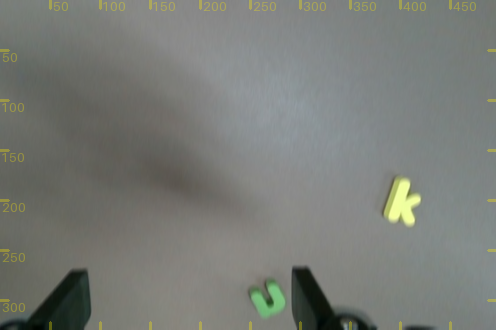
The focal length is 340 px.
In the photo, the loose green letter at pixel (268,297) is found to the right of the gripper.
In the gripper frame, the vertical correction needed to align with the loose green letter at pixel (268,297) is 0.07 metres down.
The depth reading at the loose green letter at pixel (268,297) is 0.27 metres.
